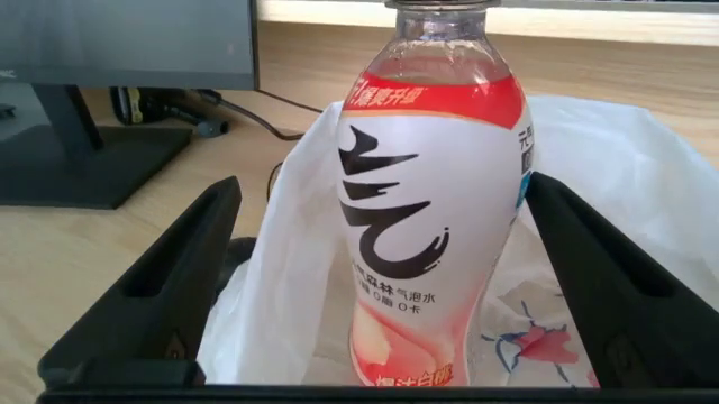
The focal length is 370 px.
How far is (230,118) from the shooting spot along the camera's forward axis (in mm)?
549

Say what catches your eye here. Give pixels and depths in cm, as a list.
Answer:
- bag (285, 303): 17.3 cm
- bottle (433, 225): 11.4 cm

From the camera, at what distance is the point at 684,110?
0.342 metres

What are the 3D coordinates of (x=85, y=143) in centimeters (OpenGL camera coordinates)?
(-32.8, 7.3, -44.6)

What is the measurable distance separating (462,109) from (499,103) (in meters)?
0.011

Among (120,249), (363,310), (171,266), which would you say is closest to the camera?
(171,266)

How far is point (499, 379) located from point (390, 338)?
0.105m

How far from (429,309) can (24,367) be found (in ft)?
0.838

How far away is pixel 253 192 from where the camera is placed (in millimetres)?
401

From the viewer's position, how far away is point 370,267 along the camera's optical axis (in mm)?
133

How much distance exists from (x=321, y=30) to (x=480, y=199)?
37.5 centimetres

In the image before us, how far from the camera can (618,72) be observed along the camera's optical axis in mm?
343

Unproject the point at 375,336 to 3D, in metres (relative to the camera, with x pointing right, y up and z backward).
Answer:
(0.008, -0.057, -0.159)

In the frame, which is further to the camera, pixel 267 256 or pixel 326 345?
pixel 326 345

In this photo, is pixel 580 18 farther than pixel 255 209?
No

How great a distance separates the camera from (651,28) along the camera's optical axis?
9.34 inches

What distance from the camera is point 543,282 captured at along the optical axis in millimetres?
261

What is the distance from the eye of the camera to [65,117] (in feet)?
1.408
